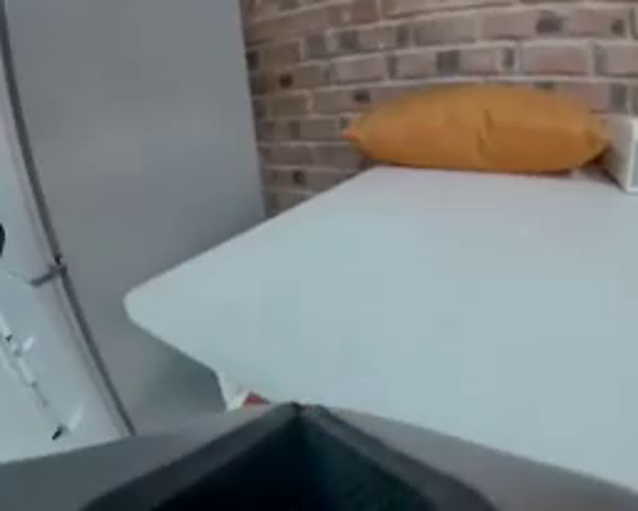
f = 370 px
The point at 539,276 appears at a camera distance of 27.4 centimetres.
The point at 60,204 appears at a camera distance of 47.5 centimetres.
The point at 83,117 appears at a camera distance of 47.6 centimetres.
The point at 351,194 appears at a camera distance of 49.0 centimetres.
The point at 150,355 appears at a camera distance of 66.9 centimetres.
